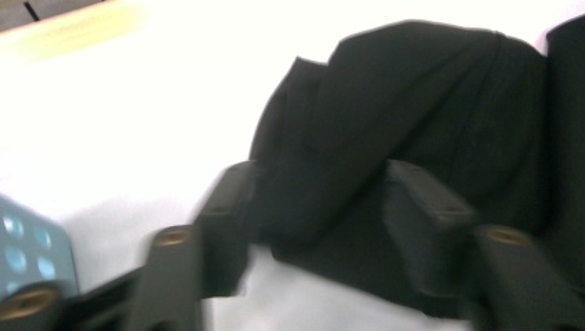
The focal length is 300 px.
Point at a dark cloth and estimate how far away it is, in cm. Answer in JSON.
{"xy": [422, 95], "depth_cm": 17.7}
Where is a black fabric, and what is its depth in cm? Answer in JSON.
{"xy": [566, 233], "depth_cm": 13.9}
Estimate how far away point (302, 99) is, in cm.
19.3
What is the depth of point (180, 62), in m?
0.223
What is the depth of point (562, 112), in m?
0.180
